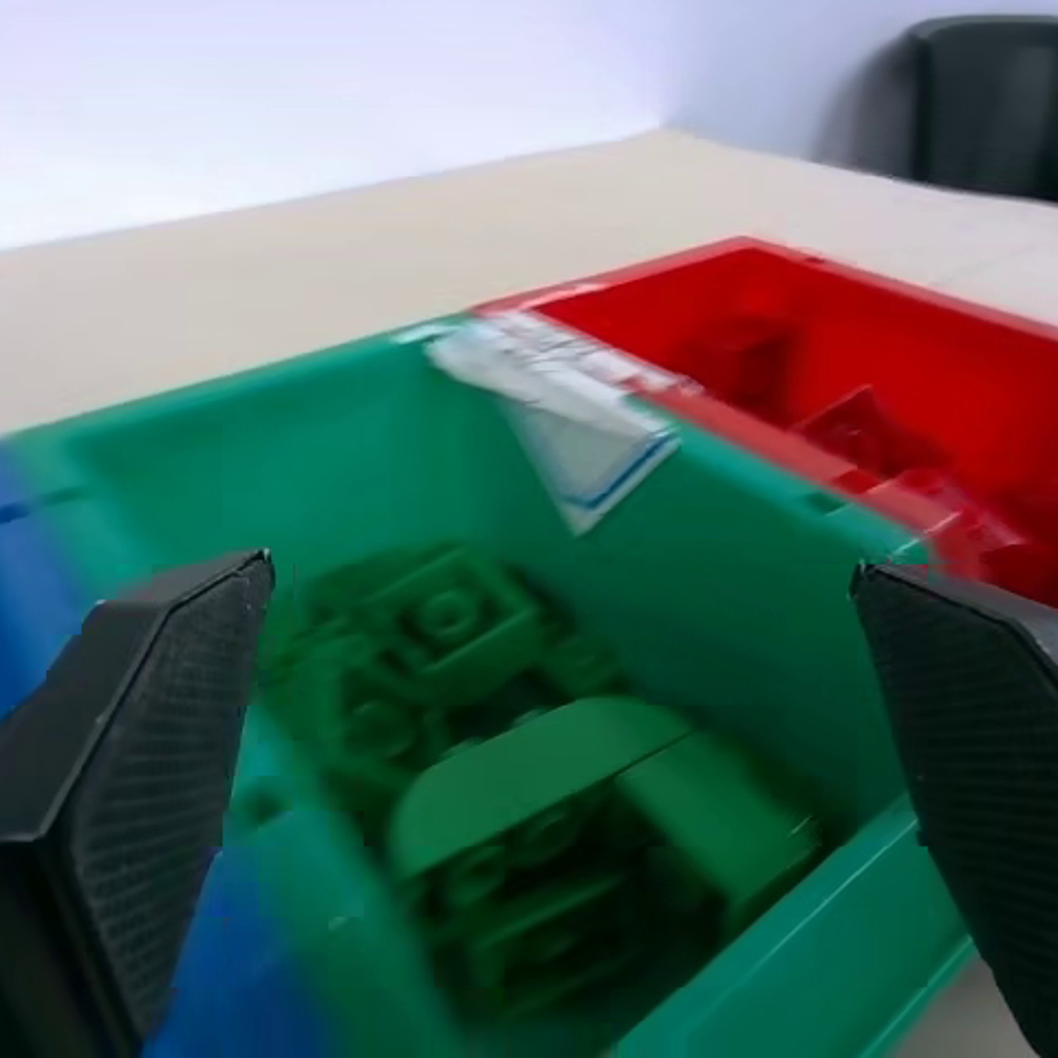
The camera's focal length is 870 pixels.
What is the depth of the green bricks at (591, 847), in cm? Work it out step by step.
True size ≈ 7.1 cm
Edge pixels: (425, 931), (750, 768)
Size in the image = sqrt((750 - 425)^2 + (931 - 768)^2) = 364 px
Depth = focal length * true size / size in the image = 870 * 7.1 / 364 = 17.0 cm
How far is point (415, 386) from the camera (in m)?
0.24
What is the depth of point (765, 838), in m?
0.16
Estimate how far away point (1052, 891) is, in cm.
6.7
